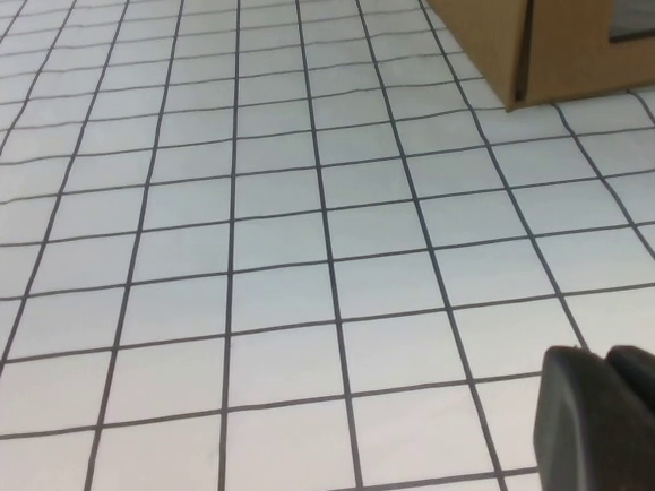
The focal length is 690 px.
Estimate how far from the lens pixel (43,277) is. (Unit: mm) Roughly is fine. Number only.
340

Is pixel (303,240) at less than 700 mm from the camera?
yes

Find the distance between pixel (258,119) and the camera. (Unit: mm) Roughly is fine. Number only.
434

